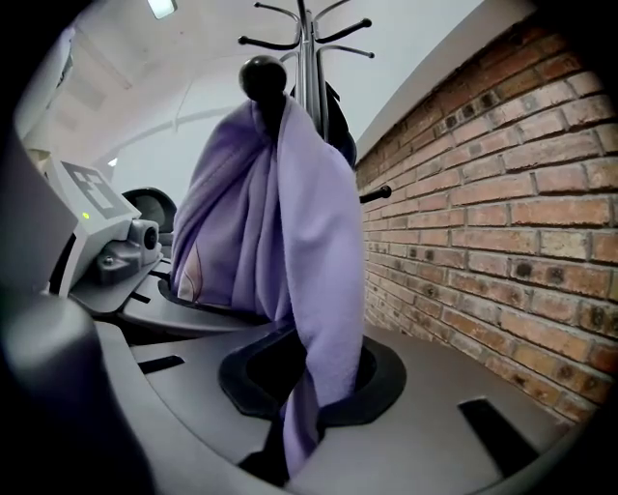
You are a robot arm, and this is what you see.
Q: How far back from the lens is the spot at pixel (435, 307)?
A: About 37.1 centimeters from the camera.
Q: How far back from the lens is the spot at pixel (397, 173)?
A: About 54.3 centimeters from the camera.
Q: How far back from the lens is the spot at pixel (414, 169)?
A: About 44.5 centimeters from the camera.
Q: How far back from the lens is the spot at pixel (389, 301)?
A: About 61.8 centimeters from the camera.
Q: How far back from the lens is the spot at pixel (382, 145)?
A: About 60.4 centimeters from the camera.
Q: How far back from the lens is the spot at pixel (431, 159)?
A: About 36.4 centimeters from the camera.
